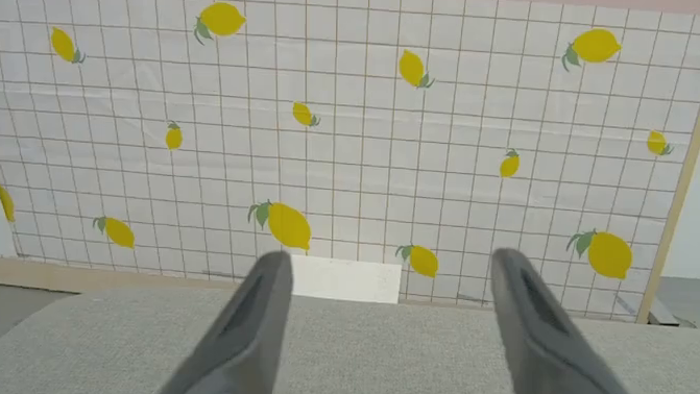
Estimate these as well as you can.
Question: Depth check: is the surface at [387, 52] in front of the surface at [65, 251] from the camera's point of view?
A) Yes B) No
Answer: A

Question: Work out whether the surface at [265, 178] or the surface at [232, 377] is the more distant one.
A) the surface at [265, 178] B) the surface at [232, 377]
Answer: A

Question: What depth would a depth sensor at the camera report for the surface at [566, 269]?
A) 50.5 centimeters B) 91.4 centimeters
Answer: B

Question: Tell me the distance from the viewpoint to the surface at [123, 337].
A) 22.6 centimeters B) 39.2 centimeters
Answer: B

